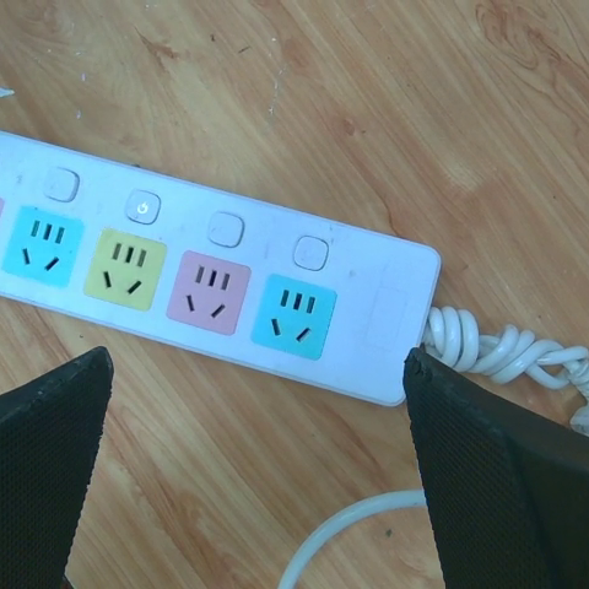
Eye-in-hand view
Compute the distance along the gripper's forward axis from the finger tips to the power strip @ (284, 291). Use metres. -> 0.080 m.
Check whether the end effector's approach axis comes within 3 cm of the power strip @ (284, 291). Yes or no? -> No.
